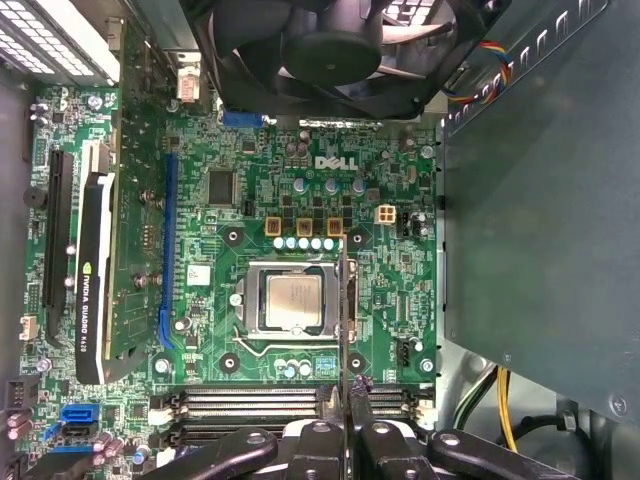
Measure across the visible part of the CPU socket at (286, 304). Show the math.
Physical size ~ 4.6 cm
Opposite edges: (286, 340), (288, 262)
Size in pixels = sqrt((288 - 286)**2 + (340 - 262)**2) = 78 px
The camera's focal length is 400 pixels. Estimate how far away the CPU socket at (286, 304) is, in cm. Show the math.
Distance from the camera = focal length * physical size / size in pixels = 400 * 4.6 / 78 = 23.6 cm
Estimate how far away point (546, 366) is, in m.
0.15
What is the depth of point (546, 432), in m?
0.26
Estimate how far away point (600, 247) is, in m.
0.12
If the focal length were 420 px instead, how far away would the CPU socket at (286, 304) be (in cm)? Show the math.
Distance from the camera = focal length * physical size / size in pixels = 420 * 4.6 / 78 = 24.8 cm
